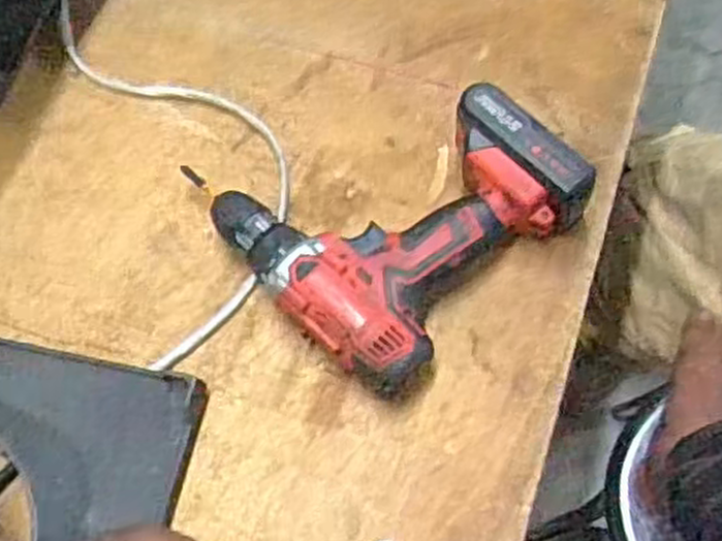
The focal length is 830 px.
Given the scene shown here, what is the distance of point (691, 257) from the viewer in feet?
3.569

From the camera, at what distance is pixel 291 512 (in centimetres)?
53.5

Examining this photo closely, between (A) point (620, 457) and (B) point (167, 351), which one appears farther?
(A) point (620, 457)

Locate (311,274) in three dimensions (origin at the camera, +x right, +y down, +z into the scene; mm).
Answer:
(-32, 2, 534)

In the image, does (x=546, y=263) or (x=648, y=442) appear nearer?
(x=546, y=263)

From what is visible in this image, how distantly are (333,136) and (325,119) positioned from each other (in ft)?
0.056

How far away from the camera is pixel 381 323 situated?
52.6cm

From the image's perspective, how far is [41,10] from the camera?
0.643 m

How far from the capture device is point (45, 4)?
647mm

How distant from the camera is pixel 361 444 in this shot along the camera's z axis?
541 mm

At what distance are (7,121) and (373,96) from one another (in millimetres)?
285

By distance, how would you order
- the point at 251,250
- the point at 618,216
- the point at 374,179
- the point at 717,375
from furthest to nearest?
the point at 618,216, the point at 717,375, the point at 374,179, the point at 251,250

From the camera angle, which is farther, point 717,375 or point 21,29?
point 717,375

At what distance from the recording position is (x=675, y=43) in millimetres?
1711

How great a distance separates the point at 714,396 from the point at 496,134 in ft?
1.511

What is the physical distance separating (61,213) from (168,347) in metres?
0.138

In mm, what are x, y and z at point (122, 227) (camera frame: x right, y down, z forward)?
(-174, -32, 610)

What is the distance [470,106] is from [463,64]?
108mm

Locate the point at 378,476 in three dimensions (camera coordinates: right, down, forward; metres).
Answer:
(0.012, 0.131, 0.534)

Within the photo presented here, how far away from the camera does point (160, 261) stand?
59.8cm

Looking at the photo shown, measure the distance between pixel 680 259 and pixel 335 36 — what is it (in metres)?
0.655

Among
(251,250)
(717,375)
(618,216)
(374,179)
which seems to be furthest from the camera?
(618,216)

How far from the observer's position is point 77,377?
0.550 meters
